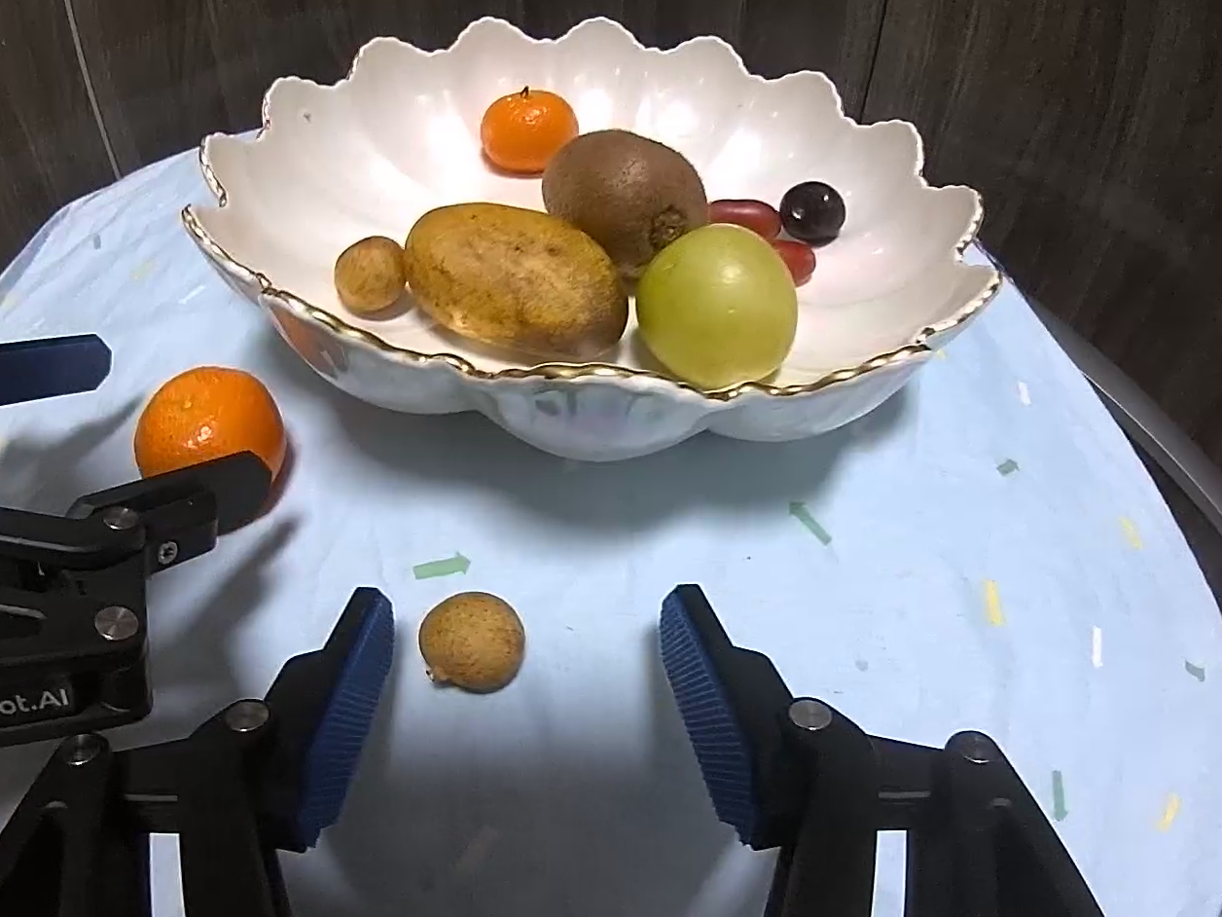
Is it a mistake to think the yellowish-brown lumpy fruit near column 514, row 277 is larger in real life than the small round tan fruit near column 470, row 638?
no
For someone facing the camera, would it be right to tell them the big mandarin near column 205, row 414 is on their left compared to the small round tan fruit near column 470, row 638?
no
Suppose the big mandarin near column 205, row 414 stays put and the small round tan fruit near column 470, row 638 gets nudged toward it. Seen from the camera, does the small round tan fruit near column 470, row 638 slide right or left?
left
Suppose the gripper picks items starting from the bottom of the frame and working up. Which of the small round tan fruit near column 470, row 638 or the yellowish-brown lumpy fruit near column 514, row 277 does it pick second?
the yellowish-brown lumpy fruit
